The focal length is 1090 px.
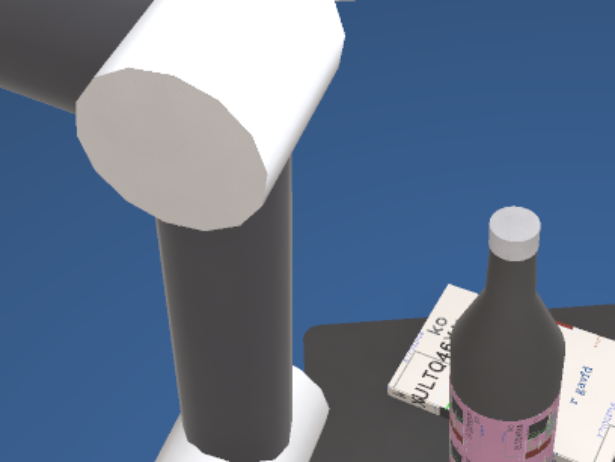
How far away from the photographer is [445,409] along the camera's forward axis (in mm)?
927

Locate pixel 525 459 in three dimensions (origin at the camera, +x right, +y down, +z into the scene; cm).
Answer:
(15.3, 16.0, 78.7)

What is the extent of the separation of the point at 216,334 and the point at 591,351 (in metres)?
0.498

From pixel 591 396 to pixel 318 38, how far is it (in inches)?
21.85

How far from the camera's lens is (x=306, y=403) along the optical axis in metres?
0.692

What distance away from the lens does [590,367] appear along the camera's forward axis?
94.4cm

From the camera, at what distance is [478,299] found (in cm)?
72.5

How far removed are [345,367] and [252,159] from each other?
1.877 ft

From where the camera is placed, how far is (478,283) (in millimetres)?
1037

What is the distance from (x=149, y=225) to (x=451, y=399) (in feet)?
1.468

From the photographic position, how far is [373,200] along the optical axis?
1125 millimetres

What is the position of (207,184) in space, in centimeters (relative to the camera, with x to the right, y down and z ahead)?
(-4.2, -1.9, 45.1)

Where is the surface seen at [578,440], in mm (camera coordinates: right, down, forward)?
(216, 167, 897)

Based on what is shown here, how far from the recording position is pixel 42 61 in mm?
494

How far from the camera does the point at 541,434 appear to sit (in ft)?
2.538

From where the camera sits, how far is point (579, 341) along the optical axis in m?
0.964
